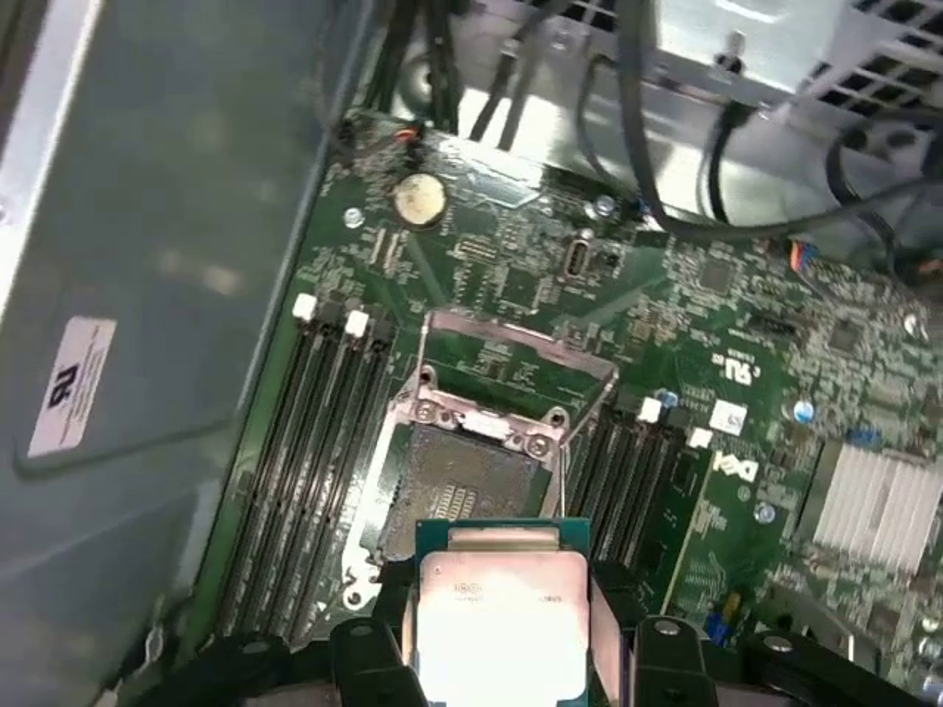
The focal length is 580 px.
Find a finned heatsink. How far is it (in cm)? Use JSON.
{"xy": [877, 503], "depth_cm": 22.8}
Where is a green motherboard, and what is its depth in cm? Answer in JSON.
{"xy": [737, 295], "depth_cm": 23.8}
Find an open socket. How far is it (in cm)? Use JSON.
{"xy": [464, 477], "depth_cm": 23.4}
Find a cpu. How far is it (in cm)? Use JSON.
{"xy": [494, 620], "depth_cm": 13.9}
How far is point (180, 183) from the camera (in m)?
0.141
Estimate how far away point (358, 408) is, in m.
0.232
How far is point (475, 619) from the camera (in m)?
0.139
